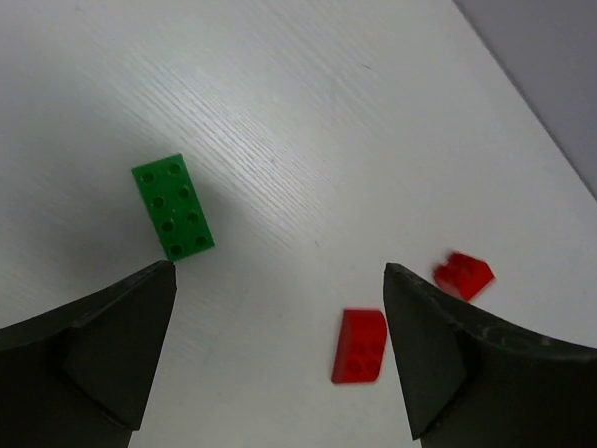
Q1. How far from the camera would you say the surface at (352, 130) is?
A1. about 283 mm

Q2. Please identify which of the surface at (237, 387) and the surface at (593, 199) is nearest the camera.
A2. the surface at (237, 387)

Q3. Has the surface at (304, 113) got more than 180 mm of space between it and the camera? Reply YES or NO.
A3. YES

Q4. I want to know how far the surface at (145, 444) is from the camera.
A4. about 279 mm

